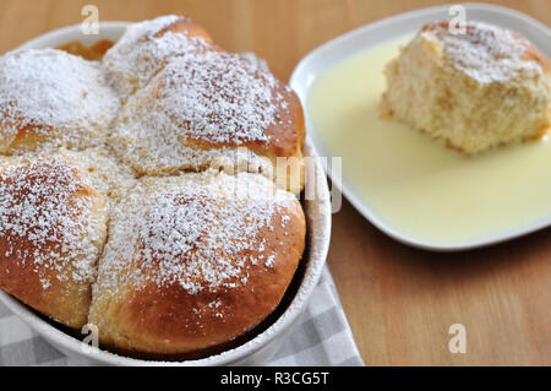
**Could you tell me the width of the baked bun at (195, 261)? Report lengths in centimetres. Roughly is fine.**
10 cm

